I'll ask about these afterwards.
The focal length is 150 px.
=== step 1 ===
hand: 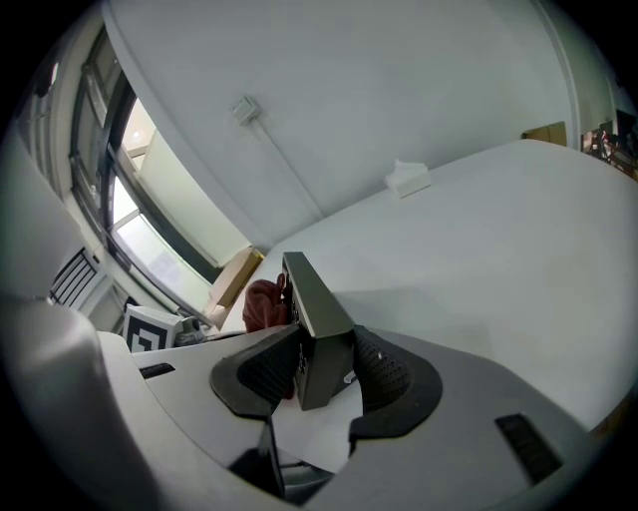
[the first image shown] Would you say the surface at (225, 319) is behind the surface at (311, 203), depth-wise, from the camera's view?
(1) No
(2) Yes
(1)

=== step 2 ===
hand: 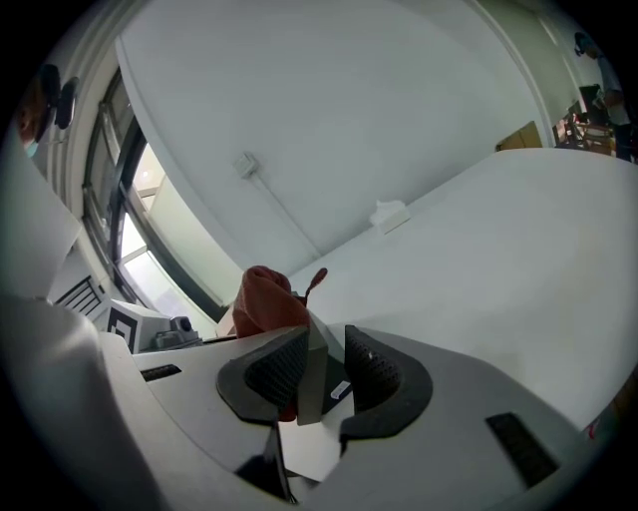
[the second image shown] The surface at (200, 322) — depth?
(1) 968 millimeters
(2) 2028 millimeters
(2)

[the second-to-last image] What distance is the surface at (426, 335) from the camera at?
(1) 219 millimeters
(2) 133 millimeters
(2)

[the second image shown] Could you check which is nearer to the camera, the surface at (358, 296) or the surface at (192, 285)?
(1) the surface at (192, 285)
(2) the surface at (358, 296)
(2)

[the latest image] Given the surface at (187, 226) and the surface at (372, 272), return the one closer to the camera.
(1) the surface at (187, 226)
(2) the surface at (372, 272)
(2)

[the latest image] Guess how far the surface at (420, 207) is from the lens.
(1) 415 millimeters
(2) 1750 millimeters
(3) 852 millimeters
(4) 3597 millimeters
(1)

